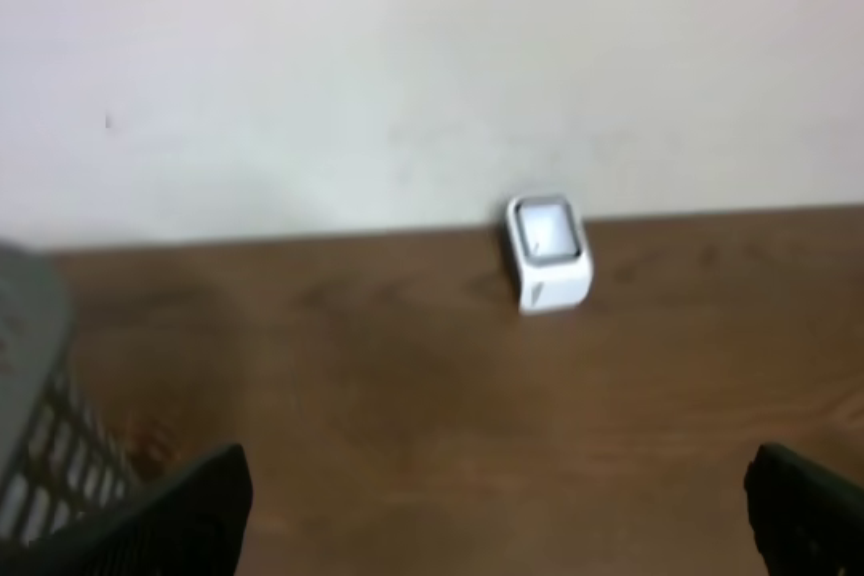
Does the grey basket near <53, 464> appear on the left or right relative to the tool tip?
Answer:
left
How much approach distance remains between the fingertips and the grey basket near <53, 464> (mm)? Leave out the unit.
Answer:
125
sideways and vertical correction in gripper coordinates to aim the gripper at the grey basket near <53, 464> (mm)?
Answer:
left by 225 and down by 124
